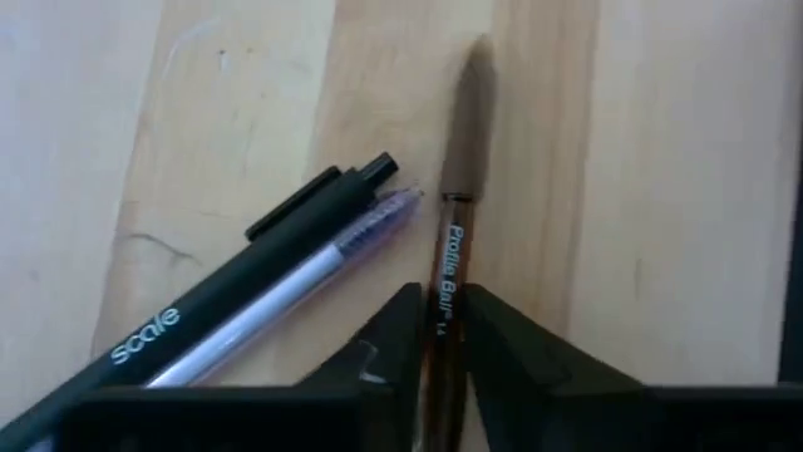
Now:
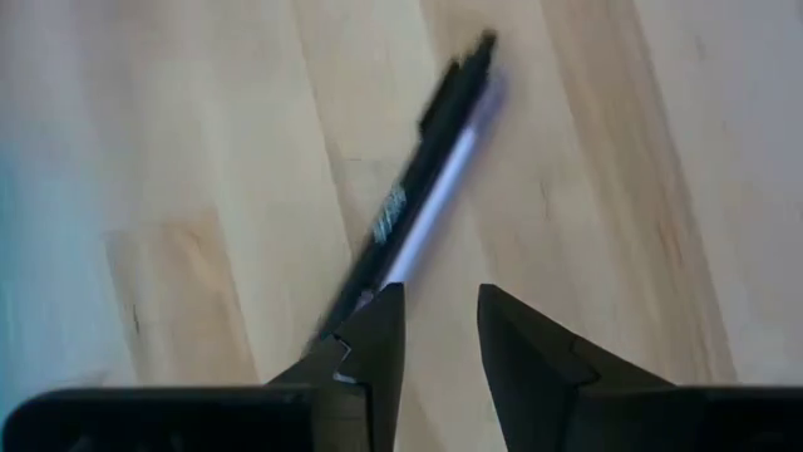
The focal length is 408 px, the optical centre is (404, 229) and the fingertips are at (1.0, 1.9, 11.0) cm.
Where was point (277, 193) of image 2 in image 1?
out of view
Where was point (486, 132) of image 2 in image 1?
[357, 254]
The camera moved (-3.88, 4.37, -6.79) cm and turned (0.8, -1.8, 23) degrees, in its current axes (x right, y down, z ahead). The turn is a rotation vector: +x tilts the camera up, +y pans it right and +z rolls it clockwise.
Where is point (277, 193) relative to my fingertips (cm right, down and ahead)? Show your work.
In image 1: out of view, so can't triangulate
Depth ≈ 14.9 cm
Right of the camera = (x - centre x) · depth / focal length = (277 - 404) · 14.9 / 408 = -4.6 cm
Down from the camera = (y - centre y) · depth / focal length = (193 - 229) · 14.9 / 408 = -1.3 cm
Offset = (right, down, depth) - fingertips = (-4.6, -1.3, 14.9) - (1.0, 1.9, 11.0) = (-5.6, -3.2, 3.9) cm
If I closed now, would that point be between the fingertips? no
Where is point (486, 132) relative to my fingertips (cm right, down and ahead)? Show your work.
In image 1: (357, 254)
Lens distortion: small
Corrected for the turn = (357, 254) rotated by (-0.8, 1.8, -23) degrees = (384, 273)
Shift in y = 273 - 132 = 141 px
Pixels from centre = 273 - 229 = 44 px
Depth = (focal length · move down - pixels from centre · move ahead) / shift = (408 · 4.37 - 44 · (-6.79)) / 141 = (1782.96 - (-298.76)) / 141 = 2081.72 / 141 = 14.8 cm
Right of the camera = (x - centre x) · depth / focal length = (486 - 404) · 14.8 / 408 = 3.0 cm
Down from the camera = (y - centre y) · depth / focal length = (132 - 229) · 14.8 / 408 = -3.5 cm
Offset = (right, down, depth) - fingertips = (3.0, -3.5, 14.8) - (1.0, 1.9, 11.0) = (2.0, -5.4, 3.8) cm
If I closed now, would that point be between the fingertips? no
